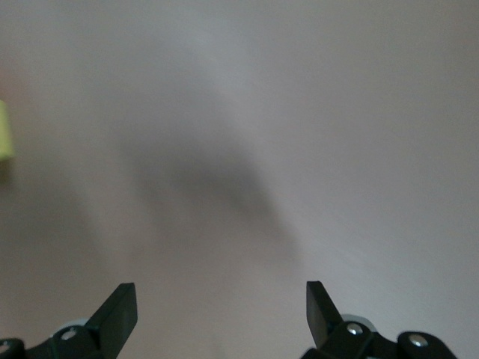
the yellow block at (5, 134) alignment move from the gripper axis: 0.24 m left, 0.09 m up
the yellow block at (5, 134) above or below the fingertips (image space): above
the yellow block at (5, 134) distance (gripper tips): 0.31 m
